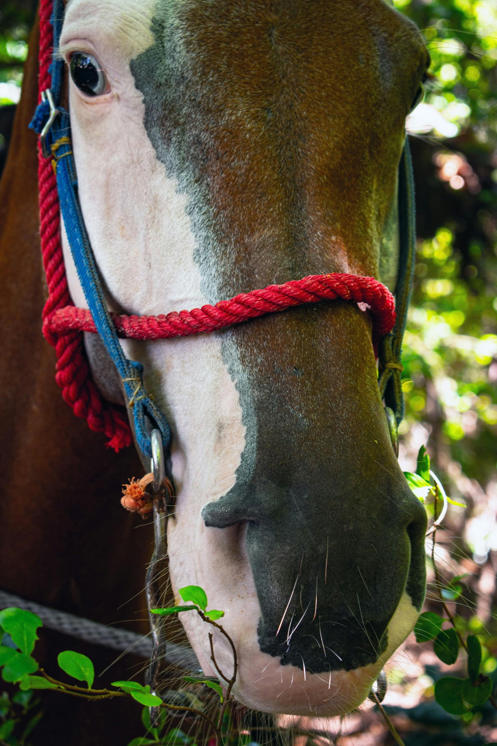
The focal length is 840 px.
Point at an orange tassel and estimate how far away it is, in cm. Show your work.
Pixel: (144, 494)
Edges: (121, 500), (172, 487)
Size in pixels = √((172 - 121)² + (500 - 487)²) = 53 px
True size ≈ 3.1 cm
Depth = focal length · true size / size in pixels = 840 · 3.1 / 53 = 49.1 cm
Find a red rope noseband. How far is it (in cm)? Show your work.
Pixel: (243, 309)
Edges: (49, 330), (389, 294)
Size in pixels = √((389 - 49)² + (330 - 294)²) = 342 px
True size ≈ 19.9 cm
Depth = focal length · true size / size in pixels = 840 · 19.9 / 342 = 48.9 cm
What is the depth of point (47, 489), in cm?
67.8
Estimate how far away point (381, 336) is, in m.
0.55
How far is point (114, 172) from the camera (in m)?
0.54
